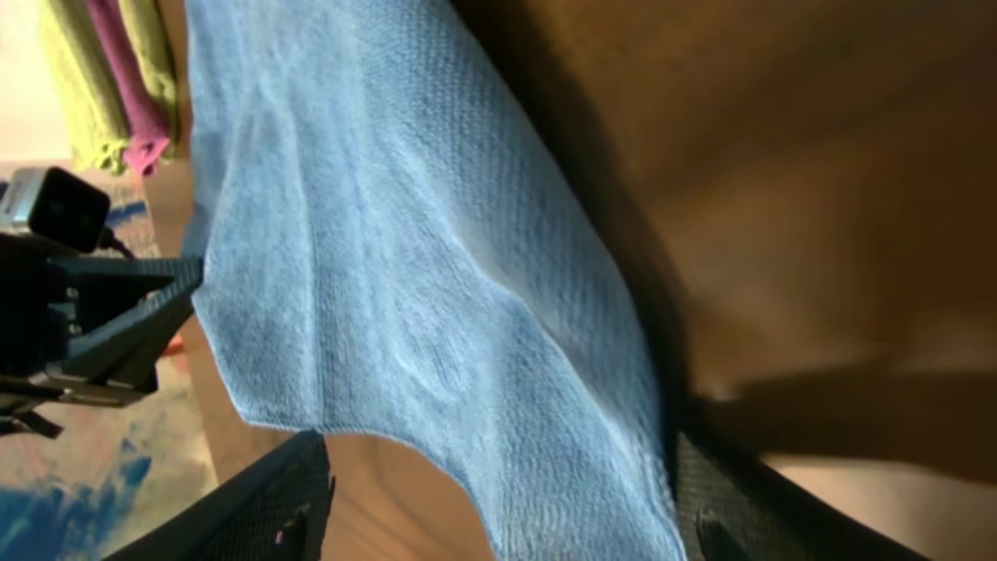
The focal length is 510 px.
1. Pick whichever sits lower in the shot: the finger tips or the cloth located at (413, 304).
The finger tips are lower in the shot.
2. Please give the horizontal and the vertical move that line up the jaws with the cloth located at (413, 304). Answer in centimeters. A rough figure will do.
Roughly 2cm left and 0cm up.
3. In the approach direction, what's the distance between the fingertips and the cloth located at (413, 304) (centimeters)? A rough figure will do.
Roughly 6cm ahead of the tips.
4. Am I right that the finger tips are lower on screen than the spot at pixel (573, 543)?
No.
